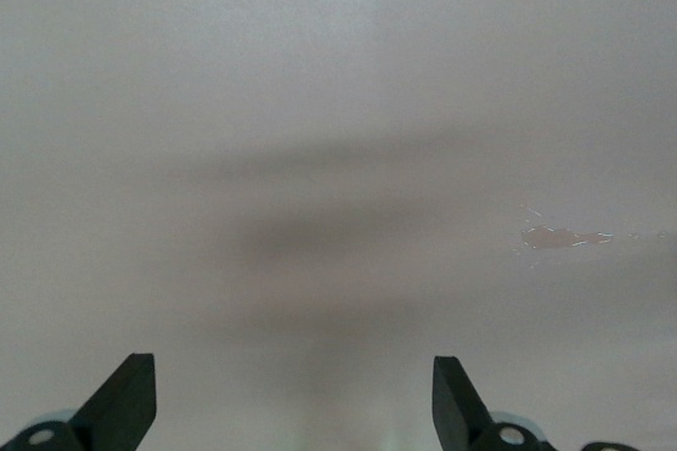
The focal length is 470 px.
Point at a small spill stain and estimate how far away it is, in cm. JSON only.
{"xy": [542, 237], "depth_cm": 58.1}
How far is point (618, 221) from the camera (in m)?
0.58
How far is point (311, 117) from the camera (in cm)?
53.5
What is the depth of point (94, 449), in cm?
11.5
